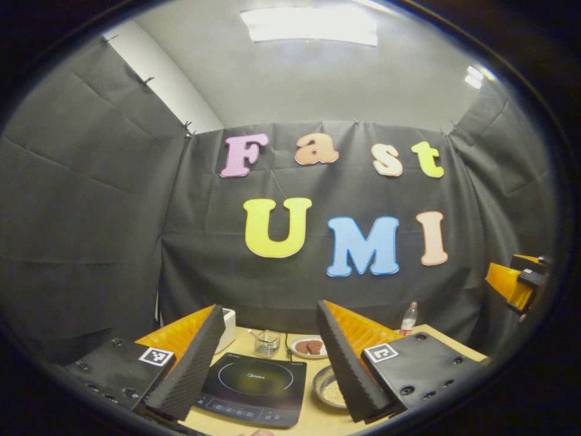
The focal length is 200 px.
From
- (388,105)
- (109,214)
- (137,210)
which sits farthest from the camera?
(388,105)

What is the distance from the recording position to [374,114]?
7.550ft

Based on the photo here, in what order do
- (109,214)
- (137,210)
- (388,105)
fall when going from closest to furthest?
(109,214)
(137,210)
(388,105)

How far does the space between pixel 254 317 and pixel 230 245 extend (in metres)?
0.474

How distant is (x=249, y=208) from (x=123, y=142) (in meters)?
0.878

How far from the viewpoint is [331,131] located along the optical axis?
1.217 metres

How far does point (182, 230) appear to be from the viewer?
105.7cm

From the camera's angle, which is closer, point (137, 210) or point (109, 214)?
point (109, 214)

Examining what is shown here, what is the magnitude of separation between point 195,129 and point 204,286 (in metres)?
1.544

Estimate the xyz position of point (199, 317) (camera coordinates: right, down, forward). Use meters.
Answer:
(-0.066, 0.085, 0.116)

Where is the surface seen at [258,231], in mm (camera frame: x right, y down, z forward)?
(-169, 79, 1025)

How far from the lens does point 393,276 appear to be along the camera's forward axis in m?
0.878

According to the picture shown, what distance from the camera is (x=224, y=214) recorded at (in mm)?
1080

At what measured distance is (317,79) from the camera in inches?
71.92

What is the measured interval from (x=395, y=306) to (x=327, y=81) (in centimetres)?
267.5

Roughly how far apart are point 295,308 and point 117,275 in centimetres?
93.5

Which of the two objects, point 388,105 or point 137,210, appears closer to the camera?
point 137,210

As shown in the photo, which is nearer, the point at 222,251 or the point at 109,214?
the point at 109,214

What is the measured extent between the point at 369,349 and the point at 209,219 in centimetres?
113.3

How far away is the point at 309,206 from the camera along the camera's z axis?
1.052 metres

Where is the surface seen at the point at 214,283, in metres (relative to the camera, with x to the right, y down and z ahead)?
(-0.413, 0.417, 0.958)

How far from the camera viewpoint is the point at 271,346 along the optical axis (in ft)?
2.011

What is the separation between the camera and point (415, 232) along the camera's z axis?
93.2 cm
